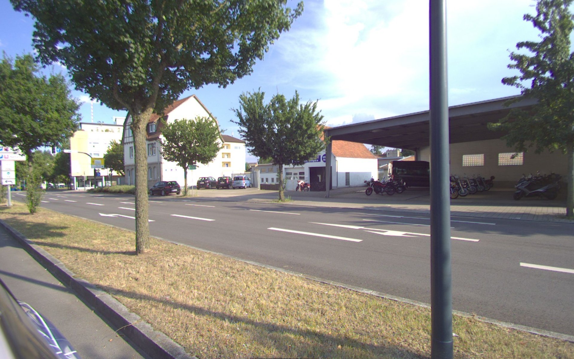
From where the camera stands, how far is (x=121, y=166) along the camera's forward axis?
49.3 m

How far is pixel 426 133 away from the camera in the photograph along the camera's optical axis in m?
24.5

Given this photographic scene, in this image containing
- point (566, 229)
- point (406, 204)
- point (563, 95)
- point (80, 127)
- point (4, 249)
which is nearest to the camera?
point (4, 249)

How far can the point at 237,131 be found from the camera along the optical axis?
21.4 meters

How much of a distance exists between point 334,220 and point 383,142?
18.2m

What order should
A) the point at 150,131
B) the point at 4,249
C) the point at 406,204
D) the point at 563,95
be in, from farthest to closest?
the point at 150,131 → the point at 406,204 → the point at 563,95 → the point at 4,249

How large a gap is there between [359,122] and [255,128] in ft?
22.6

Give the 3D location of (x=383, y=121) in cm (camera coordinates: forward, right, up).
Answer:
(1861, 628, 347)

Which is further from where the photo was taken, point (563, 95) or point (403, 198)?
point (403, 198)

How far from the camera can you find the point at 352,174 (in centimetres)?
3530

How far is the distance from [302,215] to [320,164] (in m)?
22.0

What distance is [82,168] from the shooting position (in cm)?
6677

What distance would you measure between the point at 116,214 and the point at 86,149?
65.3 metres

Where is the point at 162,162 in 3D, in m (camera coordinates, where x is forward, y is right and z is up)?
(36.65, -14.71, 1.95)

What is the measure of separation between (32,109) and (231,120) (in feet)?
35.4

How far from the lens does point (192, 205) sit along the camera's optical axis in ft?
62.8

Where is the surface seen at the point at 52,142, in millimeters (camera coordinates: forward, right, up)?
(12072, -9305, 1425)

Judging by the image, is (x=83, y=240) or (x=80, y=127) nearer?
(x=83, y=240)

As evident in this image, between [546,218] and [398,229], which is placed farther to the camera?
[546,218]

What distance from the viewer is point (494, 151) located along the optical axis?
101 ft

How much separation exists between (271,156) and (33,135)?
477 inches

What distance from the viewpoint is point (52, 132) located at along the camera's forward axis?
37.9ft

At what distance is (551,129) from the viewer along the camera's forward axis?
11.1m
